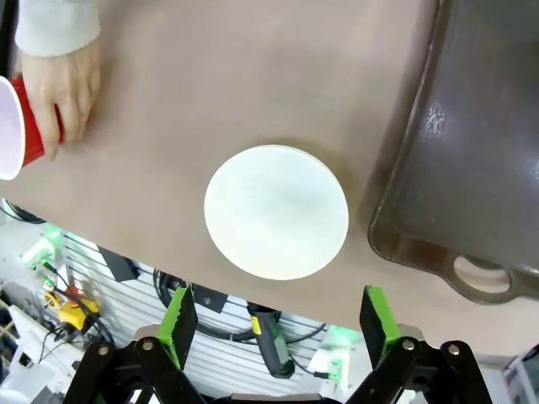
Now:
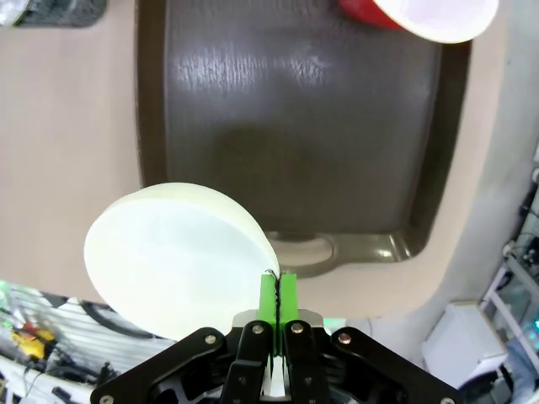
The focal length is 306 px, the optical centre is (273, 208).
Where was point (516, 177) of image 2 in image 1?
out of view
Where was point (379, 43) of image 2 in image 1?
out of view
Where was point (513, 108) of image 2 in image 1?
out of view
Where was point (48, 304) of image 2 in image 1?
[109, 274]
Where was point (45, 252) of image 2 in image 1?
[176, 217]
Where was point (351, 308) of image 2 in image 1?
[485, 344]
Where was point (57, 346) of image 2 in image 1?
[99, 320]
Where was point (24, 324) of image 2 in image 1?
[68, 287]
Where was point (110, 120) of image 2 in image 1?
[359, 85]
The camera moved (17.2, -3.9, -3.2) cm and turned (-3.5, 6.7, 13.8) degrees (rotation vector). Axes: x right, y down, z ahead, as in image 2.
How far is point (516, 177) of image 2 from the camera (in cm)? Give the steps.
In image 1: out of view, so can't triangulate
Depth by eye ~ 130.4 cm
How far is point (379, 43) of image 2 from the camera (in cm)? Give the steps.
In image 1: out of view, so can't triangulate
Depth by eye ~ 22.9 cm
